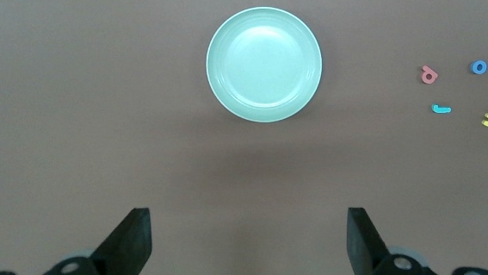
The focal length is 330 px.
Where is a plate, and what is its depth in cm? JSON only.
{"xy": [263, 63], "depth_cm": 58.9}
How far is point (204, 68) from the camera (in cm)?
59.5
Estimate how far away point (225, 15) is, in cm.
58.1
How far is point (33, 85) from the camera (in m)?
0.599
